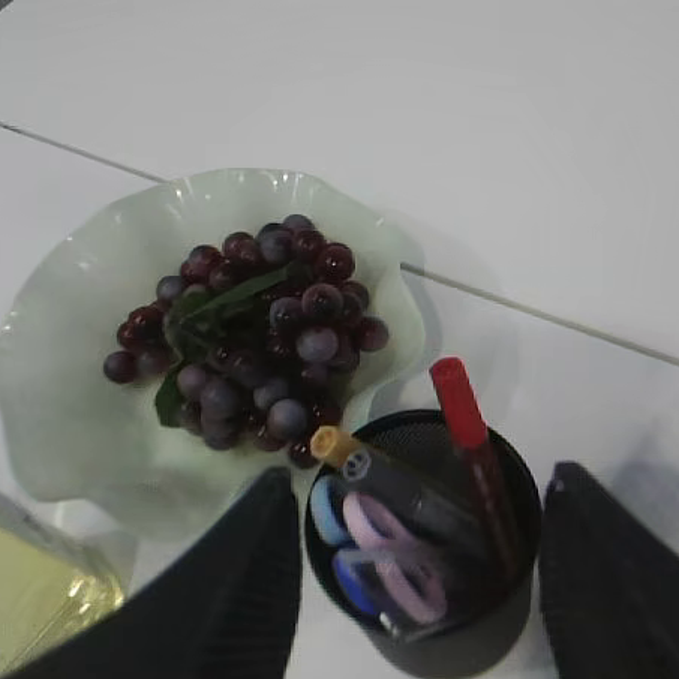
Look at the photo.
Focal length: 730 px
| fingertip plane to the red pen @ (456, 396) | 0.117 m |
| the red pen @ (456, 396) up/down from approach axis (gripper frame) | down 0.050 m |
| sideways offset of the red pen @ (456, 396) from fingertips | right 0.015 m |
